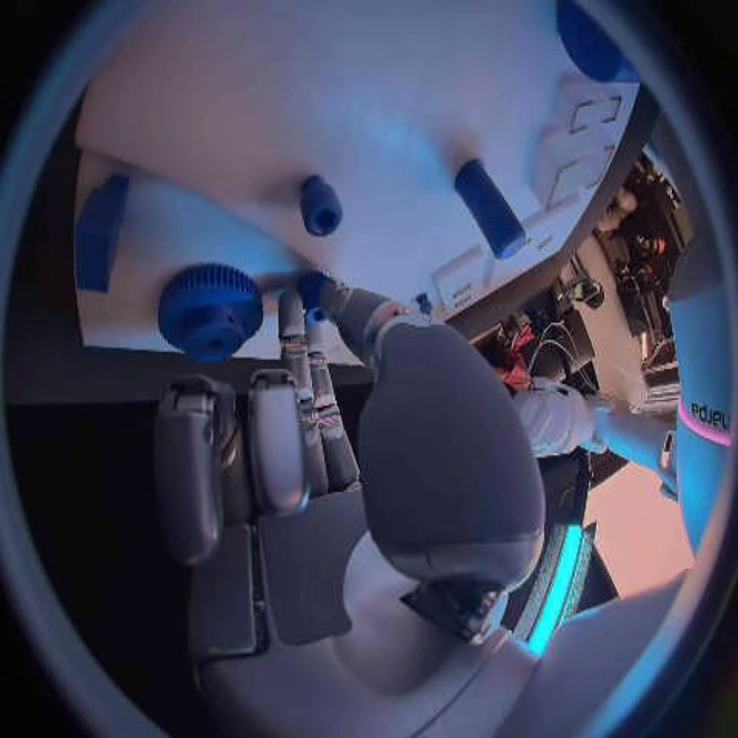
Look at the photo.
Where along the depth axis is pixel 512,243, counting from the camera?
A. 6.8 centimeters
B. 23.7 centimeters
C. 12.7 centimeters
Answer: A
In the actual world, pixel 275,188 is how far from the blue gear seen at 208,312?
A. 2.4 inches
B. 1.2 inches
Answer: A
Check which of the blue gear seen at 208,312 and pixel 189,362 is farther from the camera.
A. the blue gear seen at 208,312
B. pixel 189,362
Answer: B
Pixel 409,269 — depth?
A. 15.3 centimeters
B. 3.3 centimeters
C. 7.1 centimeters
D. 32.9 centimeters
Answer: A
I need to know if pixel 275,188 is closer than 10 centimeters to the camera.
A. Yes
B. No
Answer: A
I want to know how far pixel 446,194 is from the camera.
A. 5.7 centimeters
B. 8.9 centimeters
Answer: B
